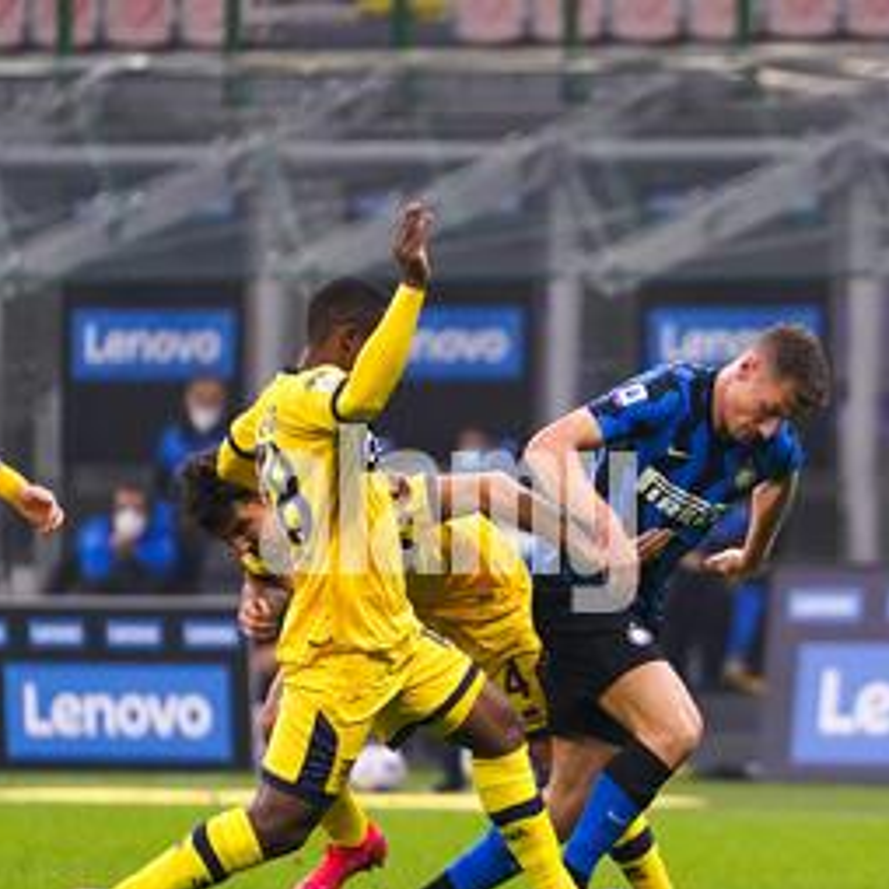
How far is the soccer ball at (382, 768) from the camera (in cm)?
2353.1
